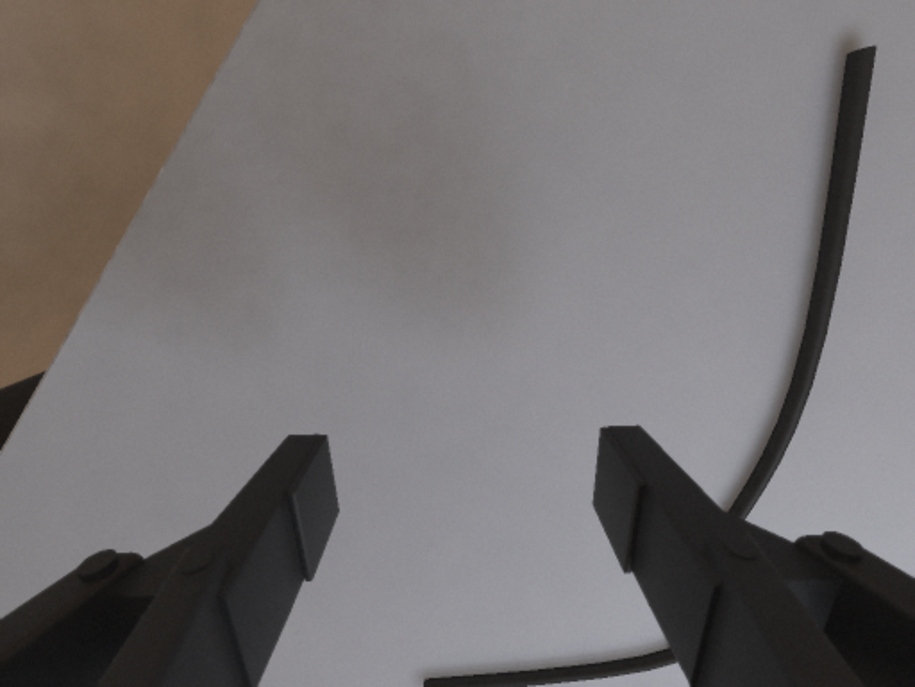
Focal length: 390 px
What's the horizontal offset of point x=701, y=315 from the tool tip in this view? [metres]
Right: 0.087 m

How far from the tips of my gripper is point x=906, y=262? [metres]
Approximately 0.171 m

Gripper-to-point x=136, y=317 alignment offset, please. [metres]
Left: 0.117 m, then up: 0.027 m

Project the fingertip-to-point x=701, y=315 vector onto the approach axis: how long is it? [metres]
Approximately 0.053 m

